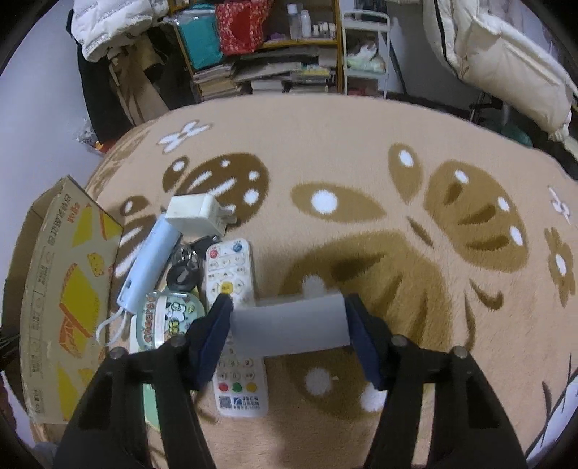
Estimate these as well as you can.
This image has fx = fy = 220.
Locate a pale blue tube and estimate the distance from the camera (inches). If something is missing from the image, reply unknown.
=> (152, 260), 7 inches
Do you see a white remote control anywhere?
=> Yes.
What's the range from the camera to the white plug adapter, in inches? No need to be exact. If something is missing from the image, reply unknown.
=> 7 inches.
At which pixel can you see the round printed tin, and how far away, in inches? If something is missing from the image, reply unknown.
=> (170, 321), 5 inches
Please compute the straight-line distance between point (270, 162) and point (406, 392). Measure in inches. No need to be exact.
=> 10 inches.
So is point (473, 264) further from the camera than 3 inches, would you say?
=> Yes.
